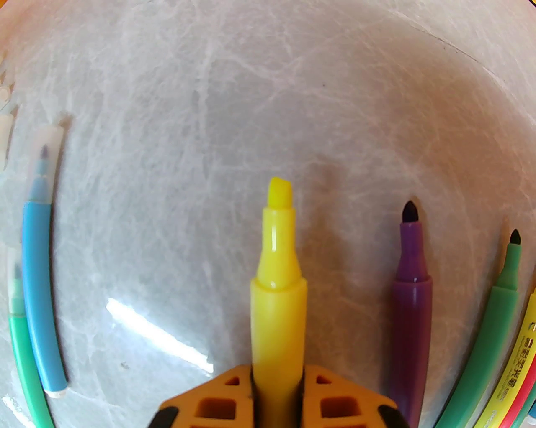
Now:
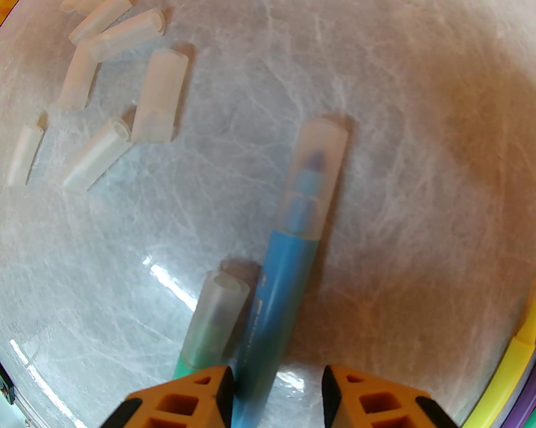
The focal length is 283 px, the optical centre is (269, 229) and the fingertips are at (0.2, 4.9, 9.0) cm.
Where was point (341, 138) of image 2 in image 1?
[59, 131]
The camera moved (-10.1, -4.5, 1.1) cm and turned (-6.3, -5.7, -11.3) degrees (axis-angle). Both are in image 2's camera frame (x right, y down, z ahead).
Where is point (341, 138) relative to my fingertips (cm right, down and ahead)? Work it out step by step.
Match in image 1: (59, 131)
Lens distortion: too large to triangulate
Depth by eye ≈ 9.1 cm
Right of the camera ≈ 2.5 cm
Down from the camera ≈ -3.1 cm
From the fingertips = (right, down, depth) - fingertips = (2.5, -3.1, 9.1) - (0.2, 4.9, 9.0) = (2.3, -8.0, 0.1) cm
Between the fingers? no
